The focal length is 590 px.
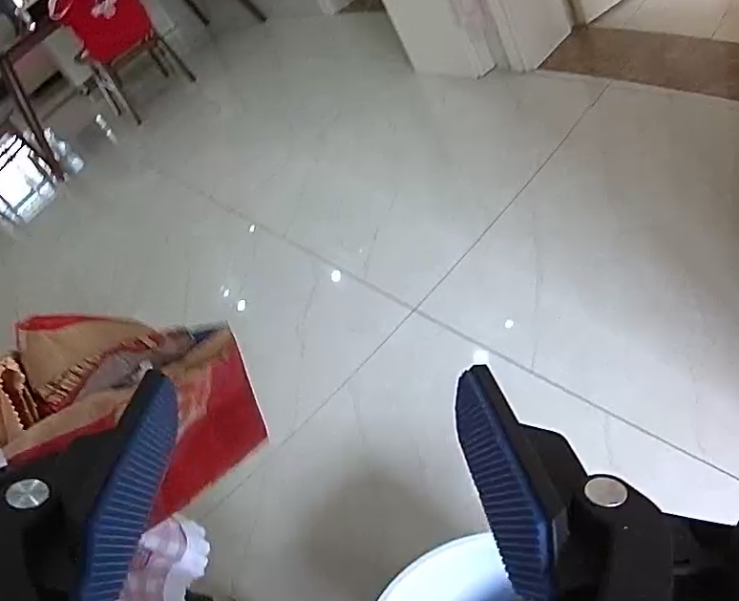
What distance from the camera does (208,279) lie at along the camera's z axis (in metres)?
1.55

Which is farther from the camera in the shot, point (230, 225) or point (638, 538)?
point (230, 225)

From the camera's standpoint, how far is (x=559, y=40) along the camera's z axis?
63.04 inches

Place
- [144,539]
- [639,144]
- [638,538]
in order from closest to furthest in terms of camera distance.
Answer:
[638,538] < [144,539] < [639,144]

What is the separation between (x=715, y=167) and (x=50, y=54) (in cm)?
444.3

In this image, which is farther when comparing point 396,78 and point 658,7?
point 396,78

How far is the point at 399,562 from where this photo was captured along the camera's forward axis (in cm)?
84.8

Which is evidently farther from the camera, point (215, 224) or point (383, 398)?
point (215, 224)

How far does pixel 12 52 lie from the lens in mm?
2380

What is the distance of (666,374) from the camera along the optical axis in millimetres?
859

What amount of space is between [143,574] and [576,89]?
146.1cm

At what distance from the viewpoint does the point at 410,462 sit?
0.96m

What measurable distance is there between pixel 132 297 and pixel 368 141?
32.93 inches

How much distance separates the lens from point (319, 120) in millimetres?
1880

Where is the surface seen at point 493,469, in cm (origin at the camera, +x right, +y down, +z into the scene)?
(2.1, 2.9, 9.6)

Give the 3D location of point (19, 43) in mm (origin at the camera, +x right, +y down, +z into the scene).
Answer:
(-1766, -1265, 2387)

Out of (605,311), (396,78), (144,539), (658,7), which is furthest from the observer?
(396,78)

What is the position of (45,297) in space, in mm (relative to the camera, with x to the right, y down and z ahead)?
(-1164, 16, 1902)

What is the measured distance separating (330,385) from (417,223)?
1.448ft

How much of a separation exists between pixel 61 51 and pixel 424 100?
3.38 meters

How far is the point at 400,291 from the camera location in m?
1.23

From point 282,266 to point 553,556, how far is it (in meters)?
1.40

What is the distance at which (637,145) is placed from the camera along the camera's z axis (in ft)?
3.94
